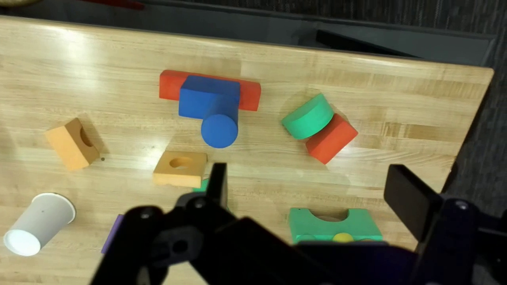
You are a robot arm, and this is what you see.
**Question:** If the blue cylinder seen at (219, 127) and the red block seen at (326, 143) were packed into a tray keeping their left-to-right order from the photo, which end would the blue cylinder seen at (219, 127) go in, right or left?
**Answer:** left

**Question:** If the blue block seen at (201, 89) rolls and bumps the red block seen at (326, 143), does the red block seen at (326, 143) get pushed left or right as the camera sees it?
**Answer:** right

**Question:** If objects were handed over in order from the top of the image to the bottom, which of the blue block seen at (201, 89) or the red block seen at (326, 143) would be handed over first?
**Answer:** the blue block

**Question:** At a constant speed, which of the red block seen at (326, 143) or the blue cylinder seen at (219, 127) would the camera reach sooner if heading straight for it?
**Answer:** the blue cylinder

